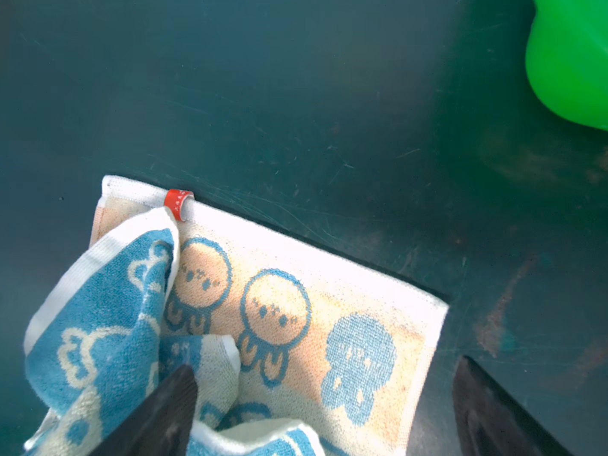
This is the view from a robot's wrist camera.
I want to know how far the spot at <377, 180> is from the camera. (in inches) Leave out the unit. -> 6.9
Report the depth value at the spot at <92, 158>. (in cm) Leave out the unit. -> 23.4
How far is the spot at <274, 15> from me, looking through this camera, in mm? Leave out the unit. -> 192
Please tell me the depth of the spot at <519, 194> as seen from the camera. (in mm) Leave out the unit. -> 154
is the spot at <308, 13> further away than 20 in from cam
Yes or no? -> no
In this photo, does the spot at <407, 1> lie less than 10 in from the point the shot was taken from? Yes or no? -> yes
